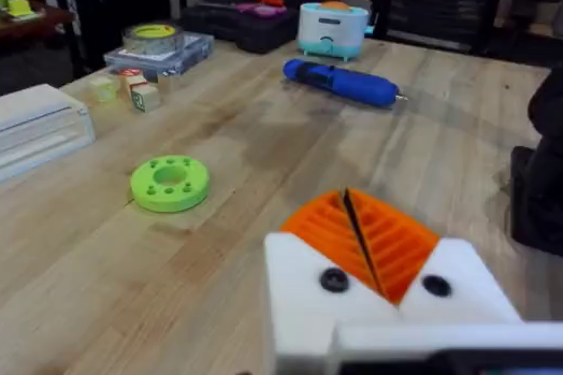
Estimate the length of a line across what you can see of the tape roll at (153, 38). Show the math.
Actual span: about 10.6 cm
Edges: (124, 39), (183, 39)
Apparent span = 183 - 124 = 59 px
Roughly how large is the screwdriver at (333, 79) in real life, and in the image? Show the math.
Actual span: about 21.7 cm
Edges: (283, 67), (406, 98)
Apparent span = sqrt((406 - 283)^2 + (98 - 67)^2) = 127 px
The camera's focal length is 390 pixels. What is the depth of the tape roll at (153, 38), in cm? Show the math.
Distance = focal length * actual span / apparent span = 390 * 10.6 / 59 = 70.1 cm
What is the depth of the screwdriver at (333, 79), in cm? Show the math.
Distance = focal length * actual span / apparent span = 390 * 21.7 / 127 = 66.6 cm
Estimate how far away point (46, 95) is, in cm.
53.1
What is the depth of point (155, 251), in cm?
37.9
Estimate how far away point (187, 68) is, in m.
0.740
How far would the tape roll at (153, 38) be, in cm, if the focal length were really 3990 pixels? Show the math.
Distance = focal length * actual span / apparent span = 3990 * 10.6 / 59 = 716.8 cm
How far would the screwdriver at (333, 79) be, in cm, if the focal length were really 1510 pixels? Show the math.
Distance = focal length * actual span / apparent span = 1510 * 21.7 / 127 = 258.0 cm
